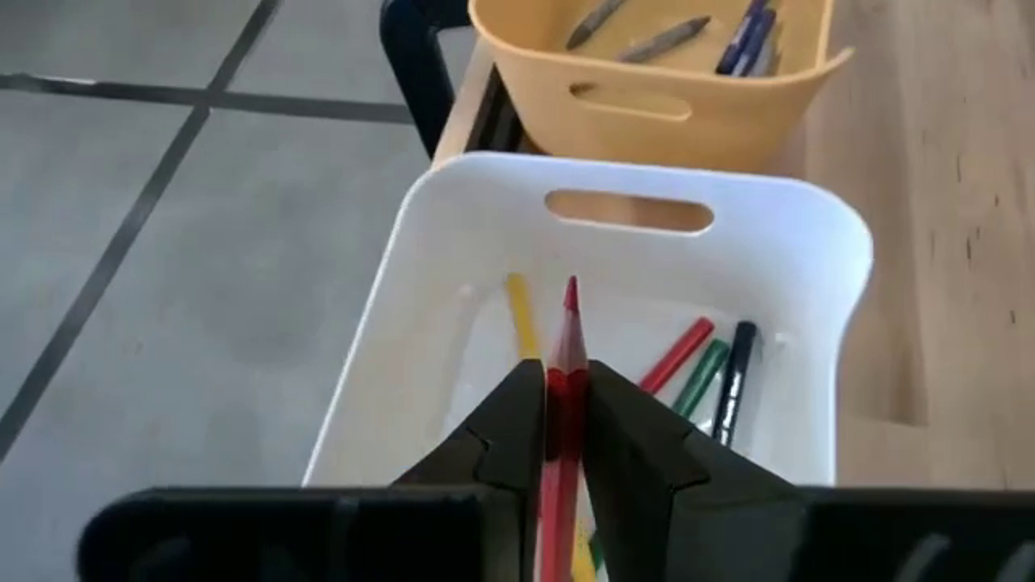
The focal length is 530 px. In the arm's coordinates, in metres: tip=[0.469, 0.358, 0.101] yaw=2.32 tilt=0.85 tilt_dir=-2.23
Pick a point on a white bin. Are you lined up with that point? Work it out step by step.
White bin: at (809, 277)
Where the gripper would land if lowered vertically: (598, 469)
Gap right in the picture ≈ 0.071 m
Gap up in the picture ≈ 0.046 m
Picture right, in the arm's axes = (cos(yaw), sin(yaw)) = (cos(2.32), sin(2.32)) = (-0.681, 0.732)
Picture up, in the arm's axes = (-sin(yaw), cos(yaw)) = (-0.732, -0.681)
Move = gap right × picture right + gap up × picture up = 0.071 × (-0.681, 0.732) + 0.046 × (-0.732, -0.681) = (-0.082, 0.021) m
New position = tip + move = (0.469, 0.358) + (-0.082, 0.021) = (0.387, 0.379) m
Distance to move = √((-0.082)² + 0.021²) = 0.085 m
Lined up (within 0.02 m)? 0.085 ≥ 0.02, so no
